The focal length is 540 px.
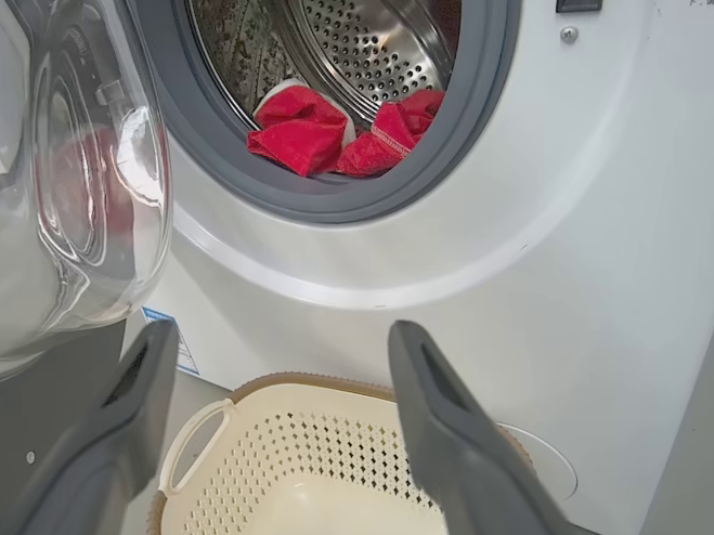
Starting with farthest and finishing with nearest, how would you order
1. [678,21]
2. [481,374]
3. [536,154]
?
[481,374] → [536,154] → [678,21]

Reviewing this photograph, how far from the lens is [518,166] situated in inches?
14.59

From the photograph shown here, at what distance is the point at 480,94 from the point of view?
0.36 meters

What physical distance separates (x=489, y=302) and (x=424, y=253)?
0.206ft

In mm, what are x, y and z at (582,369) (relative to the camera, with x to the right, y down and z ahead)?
(160, 75, 416)

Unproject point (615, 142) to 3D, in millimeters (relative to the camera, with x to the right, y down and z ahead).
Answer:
(139, -68, 322)

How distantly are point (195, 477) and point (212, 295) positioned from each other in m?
0.20

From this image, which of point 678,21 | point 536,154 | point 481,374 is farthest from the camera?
point 481,374

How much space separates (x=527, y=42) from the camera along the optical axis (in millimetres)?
331

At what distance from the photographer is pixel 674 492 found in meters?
0.57

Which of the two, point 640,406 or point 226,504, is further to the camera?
point 226,504

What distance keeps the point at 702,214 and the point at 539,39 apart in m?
0.13

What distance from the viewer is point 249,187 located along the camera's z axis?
505mm

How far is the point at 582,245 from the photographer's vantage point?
1.190ft

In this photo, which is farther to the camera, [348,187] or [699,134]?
[348,187]

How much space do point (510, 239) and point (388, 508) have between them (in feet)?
1.08

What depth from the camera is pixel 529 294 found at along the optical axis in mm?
400

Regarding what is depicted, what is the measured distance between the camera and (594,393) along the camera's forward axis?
1.387ft

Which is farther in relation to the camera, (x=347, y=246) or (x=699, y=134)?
(x=347, y=246)

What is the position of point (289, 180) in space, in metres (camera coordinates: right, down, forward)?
(-0.065, -0.083, 0.514)

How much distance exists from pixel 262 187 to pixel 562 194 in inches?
10.15

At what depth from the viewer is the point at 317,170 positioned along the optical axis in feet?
1.73

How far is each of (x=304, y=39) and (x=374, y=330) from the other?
1.584 feet
